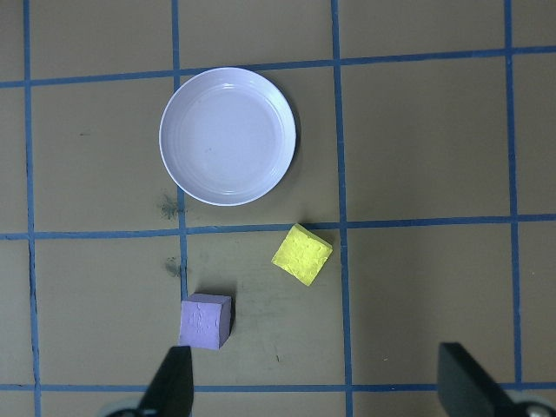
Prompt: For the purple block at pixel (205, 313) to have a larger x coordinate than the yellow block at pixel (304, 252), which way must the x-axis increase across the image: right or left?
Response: Left.

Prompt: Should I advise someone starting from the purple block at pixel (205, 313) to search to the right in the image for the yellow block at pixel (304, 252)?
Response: Yes.

